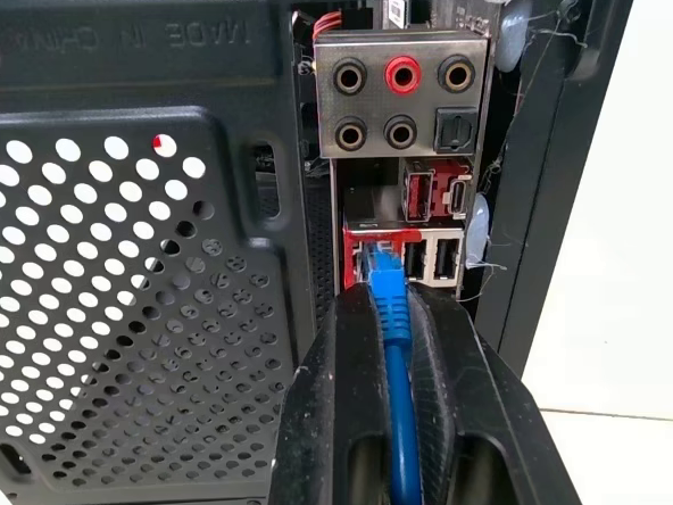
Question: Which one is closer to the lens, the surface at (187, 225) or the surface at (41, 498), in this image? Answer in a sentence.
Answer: That's the surface at (187, 225).

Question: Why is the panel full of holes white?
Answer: It isn't white; it's black.

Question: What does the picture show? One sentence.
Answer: A black gripper is around a blue cable at the ports on the back of a black computer case.

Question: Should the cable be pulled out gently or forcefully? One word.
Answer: Gently

